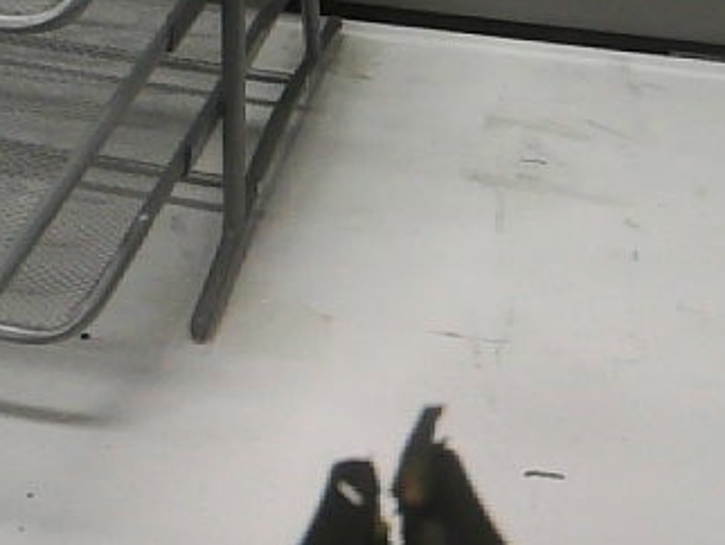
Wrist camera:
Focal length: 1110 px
[INFO] range to the spot at (82,347): 468 mm
[INFO] closer to viewer the spot at (442,181) vs the spot at (48,415): the spot at (48,415)
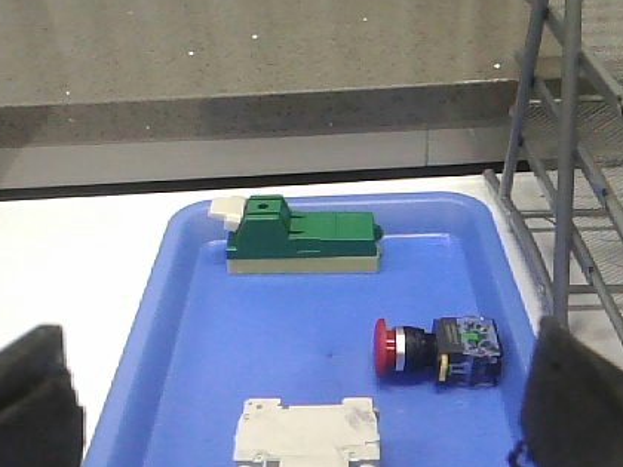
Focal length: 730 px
[INFO] range to the spot at (180,186): 689 mm
[INFO] closer to viewer the spot at (141,441) vs the spot at (215,153): the spot at (141,441)
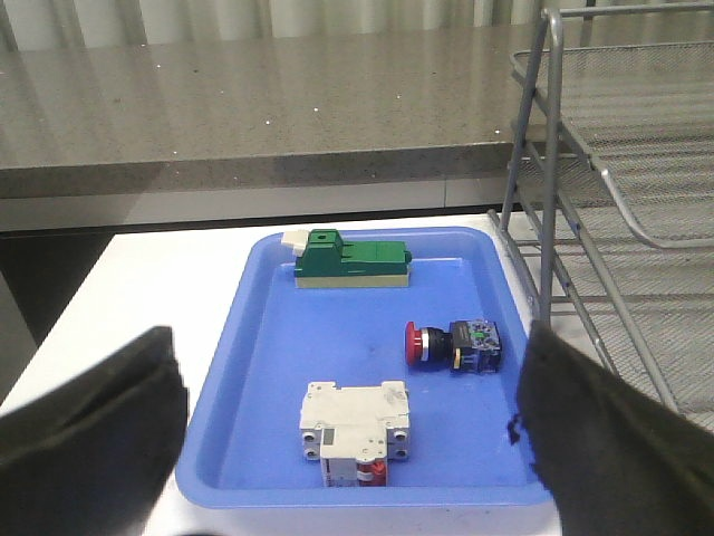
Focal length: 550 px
[INFO] range to the spot at (50,518): 68 mm
[INFO] closer to viewer the spot at (305,204) vs the spot at (9,477): the spot at (9,477)
